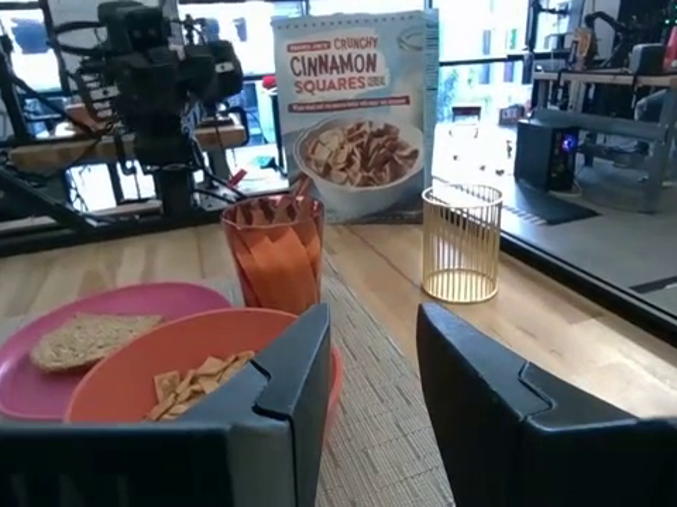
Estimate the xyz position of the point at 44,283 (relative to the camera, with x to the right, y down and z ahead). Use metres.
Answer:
(-0.345, 0.036, 0.538)

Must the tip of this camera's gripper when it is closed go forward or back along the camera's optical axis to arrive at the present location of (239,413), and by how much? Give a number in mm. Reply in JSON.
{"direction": "back", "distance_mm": 49}

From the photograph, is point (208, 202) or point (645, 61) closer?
point (208, 202)

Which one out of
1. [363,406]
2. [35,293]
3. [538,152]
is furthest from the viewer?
[538,152]

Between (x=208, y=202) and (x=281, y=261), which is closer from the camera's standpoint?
(x=281, y=261)

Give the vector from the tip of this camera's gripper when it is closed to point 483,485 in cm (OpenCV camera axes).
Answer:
(1.2, 1.9, -3.6)

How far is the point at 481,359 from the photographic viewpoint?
0.253 feet

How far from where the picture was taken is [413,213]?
722mm

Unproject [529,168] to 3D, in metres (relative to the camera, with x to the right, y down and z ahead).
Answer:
(1.437, -0.642, 3.441)

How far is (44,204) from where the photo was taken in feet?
2.364

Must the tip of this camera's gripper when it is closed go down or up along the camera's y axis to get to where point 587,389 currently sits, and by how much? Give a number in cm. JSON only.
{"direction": "down", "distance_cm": 7.6}

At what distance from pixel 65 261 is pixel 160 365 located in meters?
0.385

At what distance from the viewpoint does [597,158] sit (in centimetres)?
371.1

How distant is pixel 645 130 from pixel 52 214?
3.438m

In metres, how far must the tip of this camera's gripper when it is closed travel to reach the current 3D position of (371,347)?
0.266

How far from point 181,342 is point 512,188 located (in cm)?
347.0

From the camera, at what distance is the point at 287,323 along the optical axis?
320mm

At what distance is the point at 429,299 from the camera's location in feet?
1.427

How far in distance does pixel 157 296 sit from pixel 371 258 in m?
0.229

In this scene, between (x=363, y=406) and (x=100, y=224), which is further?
(x=100, y=224)

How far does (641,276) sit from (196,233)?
7.128 ft

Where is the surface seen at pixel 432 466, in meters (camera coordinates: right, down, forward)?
(0.054, 0.123, 0.263)

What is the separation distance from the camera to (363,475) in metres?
0.259

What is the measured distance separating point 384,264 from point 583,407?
0.443m

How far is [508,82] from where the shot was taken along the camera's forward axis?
12.024ft

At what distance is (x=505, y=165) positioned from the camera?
365.4cm

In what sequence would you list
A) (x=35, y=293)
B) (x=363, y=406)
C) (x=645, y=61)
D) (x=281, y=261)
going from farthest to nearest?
(x=645, y=61)
(x=35, y=293)
(x=281, y=261)
(x=363, y=406)
